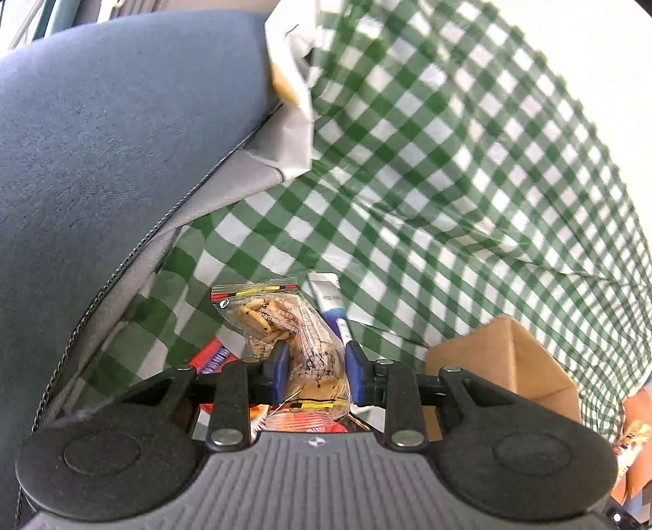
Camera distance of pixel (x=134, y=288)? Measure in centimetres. 21.6cm
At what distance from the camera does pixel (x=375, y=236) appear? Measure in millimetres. 462mm
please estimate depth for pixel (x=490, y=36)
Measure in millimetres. 344mm
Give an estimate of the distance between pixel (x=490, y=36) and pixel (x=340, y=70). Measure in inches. 10.6in
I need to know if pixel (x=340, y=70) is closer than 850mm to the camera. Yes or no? Yes
